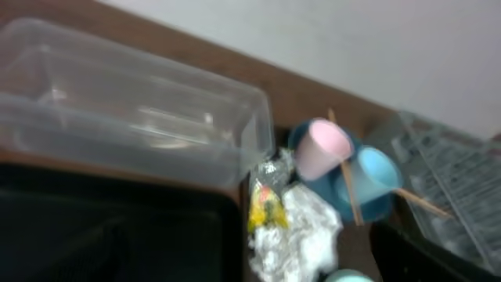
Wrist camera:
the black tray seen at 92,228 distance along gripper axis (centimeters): 13.1
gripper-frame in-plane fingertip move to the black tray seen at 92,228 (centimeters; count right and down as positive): [-17.1, 13.1]
